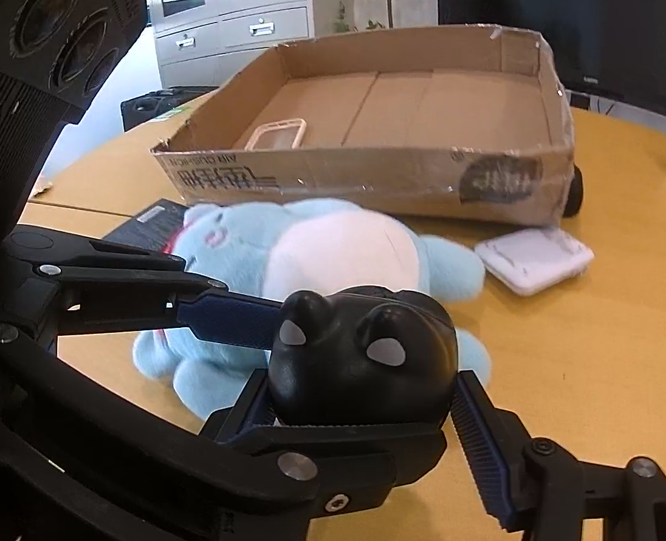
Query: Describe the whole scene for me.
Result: A black gripper holds a shiny black object with two rounded ears above a yellow-brown tabletop. Behind it lie a light blue plush toy with a white belly and a flat white item, with a shallow open cardboard box further back. Pale cabinet drawers and a dark screen are visible in the background.
Query: Tell which is farther away: the white case @ (532,260) or the spot at pixel (442,229).
Result: the spot at pixel (442,229)
Query: how far away is the spot @ (147,226) from the camera in this shot
(Unit: m) No need to be exact.
Result: about 0.31 m
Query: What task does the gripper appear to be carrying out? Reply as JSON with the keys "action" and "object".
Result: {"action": "grasping", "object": "shiny black object with two rounded ears"}
Query: Please tell me the depth of the spot at pixel (302,418) as seen from the camera. (Unit: m) No need to be exact.
Result: about 0.09 m
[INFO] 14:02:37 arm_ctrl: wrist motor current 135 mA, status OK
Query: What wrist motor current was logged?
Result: 135 mA
Query: I want to know how far the open cardboard box @ (367,175) is from the camera. (Unit: m) No need to be exact.
Result: about 0.30 m
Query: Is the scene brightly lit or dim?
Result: Brightly lit
